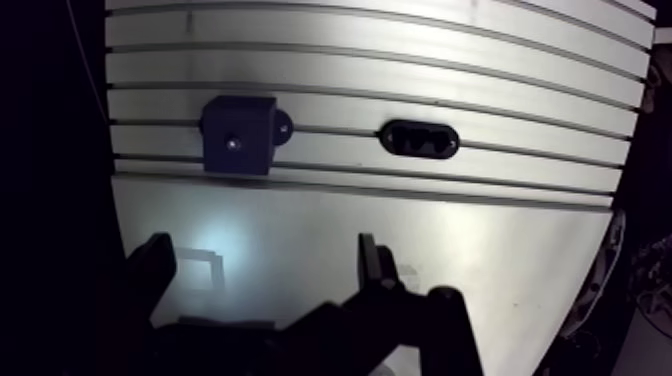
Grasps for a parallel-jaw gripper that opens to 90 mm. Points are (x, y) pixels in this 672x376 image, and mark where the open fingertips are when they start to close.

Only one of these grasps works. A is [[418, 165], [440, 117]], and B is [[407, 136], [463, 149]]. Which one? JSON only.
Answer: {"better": "A", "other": "slips"}

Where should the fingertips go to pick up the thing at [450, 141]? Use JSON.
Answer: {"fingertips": [[422, 164], [429, 117]]}

